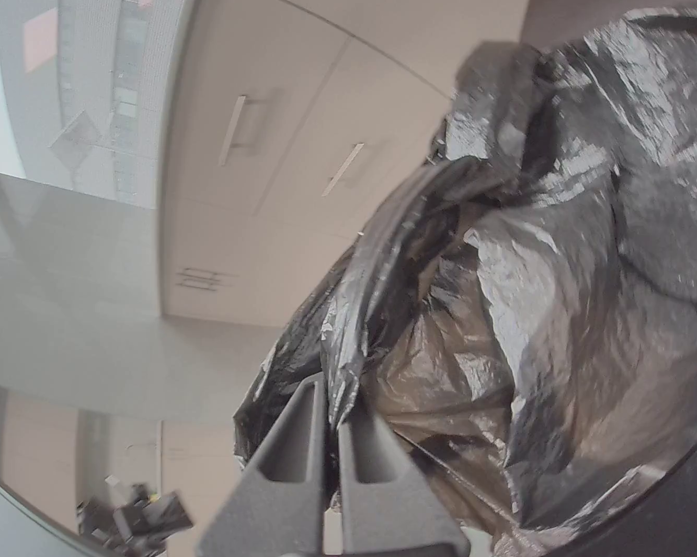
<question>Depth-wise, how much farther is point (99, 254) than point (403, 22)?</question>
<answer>66.8 cm.</answer>
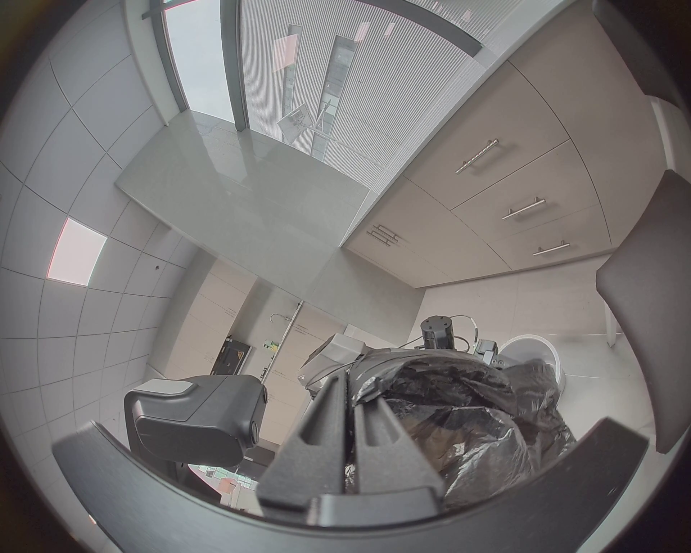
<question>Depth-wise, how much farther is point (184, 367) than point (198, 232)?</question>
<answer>103.8 cm.</answer>
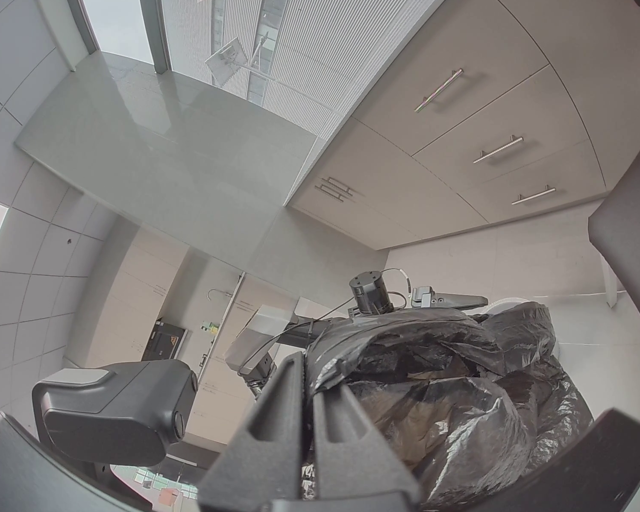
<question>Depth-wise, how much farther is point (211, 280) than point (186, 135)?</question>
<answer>168.2 cm.</answer>
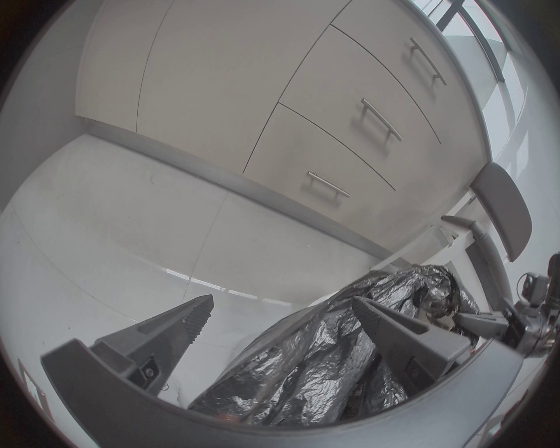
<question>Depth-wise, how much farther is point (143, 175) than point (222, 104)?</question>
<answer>7.9 cm.</answer>
